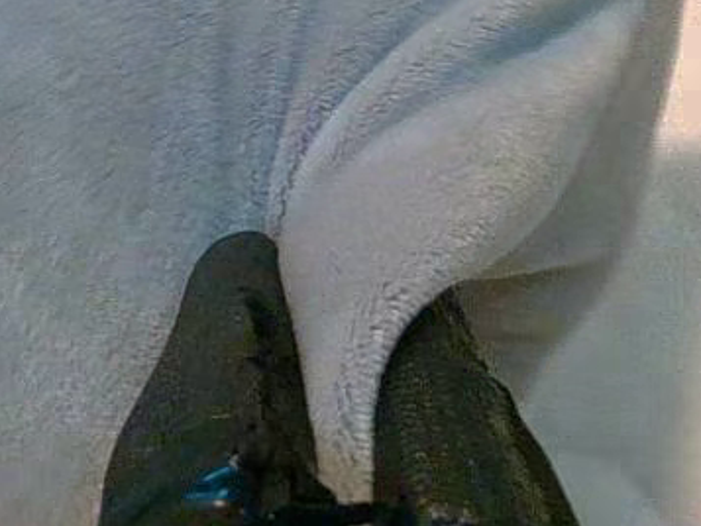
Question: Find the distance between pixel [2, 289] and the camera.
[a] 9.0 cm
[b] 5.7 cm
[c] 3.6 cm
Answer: a

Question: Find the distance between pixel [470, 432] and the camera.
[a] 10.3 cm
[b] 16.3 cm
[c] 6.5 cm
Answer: c

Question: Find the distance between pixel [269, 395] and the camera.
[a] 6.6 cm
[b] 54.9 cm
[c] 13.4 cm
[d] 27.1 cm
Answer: a

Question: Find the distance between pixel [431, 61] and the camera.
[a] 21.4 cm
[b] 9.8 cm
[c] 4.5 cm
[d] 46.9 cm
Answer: b

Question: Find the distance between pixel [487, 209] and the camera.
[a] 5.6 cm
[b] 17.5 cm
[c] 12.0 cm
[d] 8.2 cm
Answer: d

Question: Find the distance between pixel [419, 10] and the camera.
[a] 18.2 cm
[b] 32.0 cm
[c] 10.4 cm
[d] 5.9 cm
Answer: c

